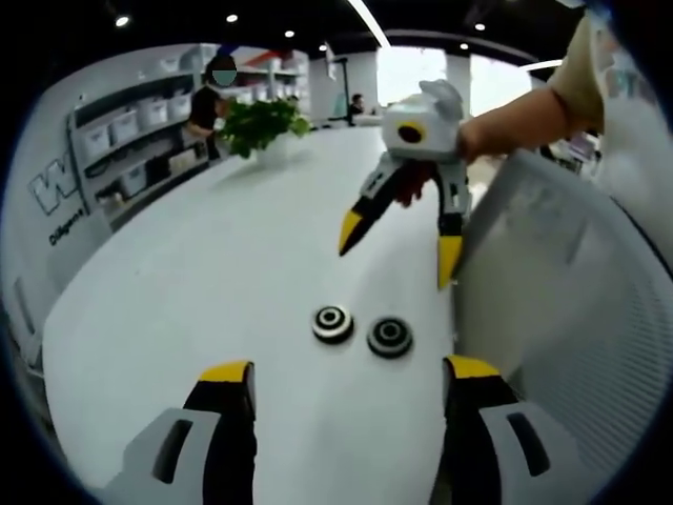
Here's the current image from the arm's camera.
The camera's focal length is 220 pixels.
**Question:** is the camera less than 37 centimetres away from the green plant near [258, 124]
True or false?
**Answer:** false

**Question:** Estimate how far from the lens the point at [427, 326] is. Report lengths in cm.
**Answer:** roughly 22.4 centimetres

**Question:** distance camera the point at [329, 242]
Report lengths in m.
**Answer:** roughly 0.357 metres

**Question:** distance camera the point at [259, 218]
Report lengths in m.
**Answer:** roughly 0.450 metres

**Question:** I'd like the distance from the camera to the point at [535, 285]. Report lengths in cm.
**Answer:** roughly 18.4 centimetres

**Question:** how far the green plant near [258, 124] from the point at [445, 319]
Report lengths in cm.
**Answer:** roughly 78.7 centimetres

